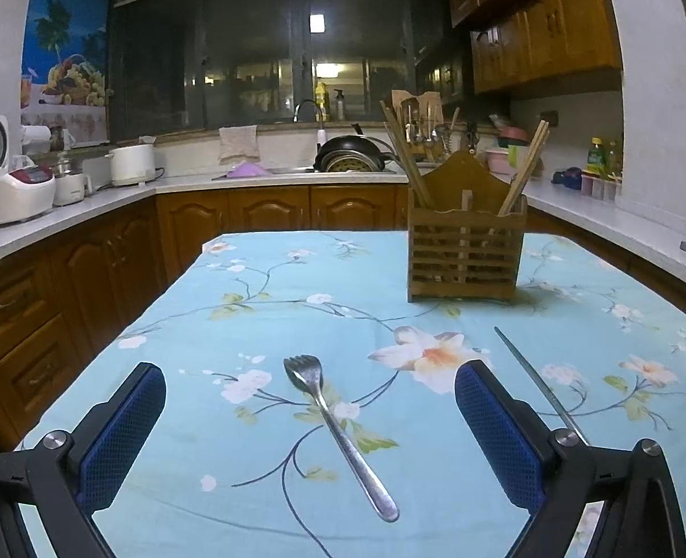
Comparing how far the silver metal fork @ (x=339, y=435) and the slatted wooden utensil holder @ (x=467, y=244) are from the camera, the nearer is the silver metal fork.
Comparing the point at (x=504, y=33) and the point at (x=244, y=431), the smaller distance from the camera belongs to the point at (x=244, y=431).
Looking through the camera, the point at (x=234, y=491) is about 19.7 cm away.
The distance from the point at (x=566, y=116) to the slatted wooden utensil holder @ (x=467, y=244) is 165.8 cm.
In this photo, of the point at (x=521, y=342) and the point at (x=481, y=251), the one closer to the camera is the point at (x=521, y=342).
Between the point at (x=566, y=116) and the point at (x=156, y=13), the one closer to the camera is the point at (x=566, y=116).
